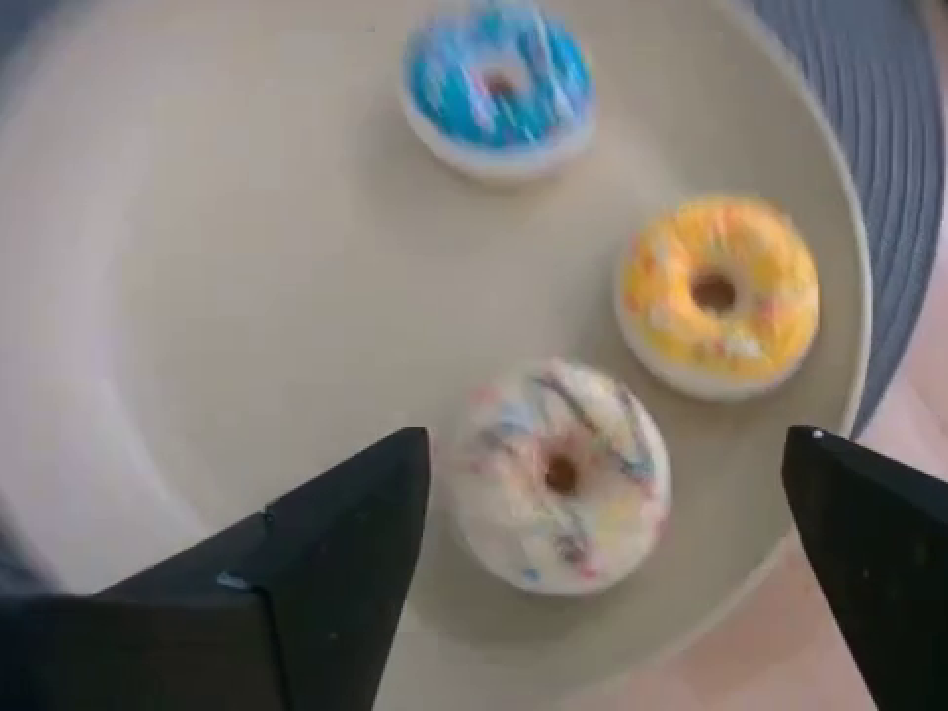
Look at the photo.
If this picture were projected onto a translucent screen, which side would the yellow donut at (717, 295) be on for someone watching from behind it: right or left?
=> Left.
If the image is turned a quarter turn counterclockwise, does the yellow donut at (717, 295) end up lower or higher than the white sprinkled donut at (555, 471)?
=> Higher.
